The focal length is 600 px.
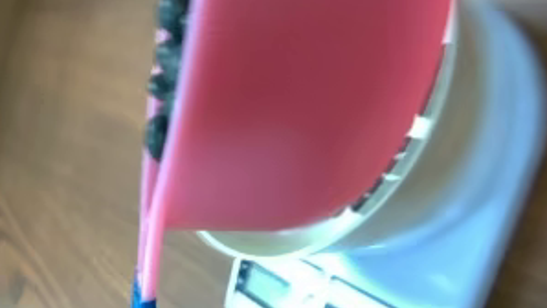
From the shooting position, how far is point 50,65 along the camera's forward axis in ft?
2.50

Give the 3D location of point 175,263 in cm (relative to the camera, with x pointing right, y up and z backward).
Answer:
(-8.0, -8.9, -48.0)

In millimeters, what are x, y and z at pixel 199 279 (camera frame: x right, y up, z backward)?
(-58, -97, -454)

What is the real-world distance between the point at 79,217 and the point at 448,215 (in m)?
0.44

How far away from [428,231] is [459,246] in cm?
1.4

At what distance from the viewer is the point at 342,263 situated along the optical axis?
335 millimetres

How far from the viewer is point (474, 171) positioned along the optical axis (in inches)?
11.09

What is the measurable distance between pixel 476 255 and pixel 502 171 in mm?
39

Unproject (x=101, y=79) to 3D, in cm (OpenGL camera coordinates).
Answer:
(-19.0, 8.3, -64.1)

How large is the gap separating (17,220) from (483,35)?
2.122 ft

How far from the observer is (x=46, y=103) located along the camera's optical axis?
0.75 meters

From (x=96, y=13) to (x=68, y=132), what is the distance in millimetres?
147

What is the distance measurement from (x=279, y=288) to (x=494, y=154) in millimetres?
148

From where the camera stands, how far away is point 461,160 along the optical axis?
0.892 feet

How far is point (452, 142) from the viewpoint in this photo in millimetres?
250

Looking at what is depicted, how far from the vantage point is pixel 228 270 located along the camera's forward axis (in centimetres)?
43.3

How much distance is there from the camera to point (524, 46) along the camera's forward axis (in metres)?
0.30

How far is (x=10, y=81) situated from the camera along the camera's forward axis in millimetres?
872
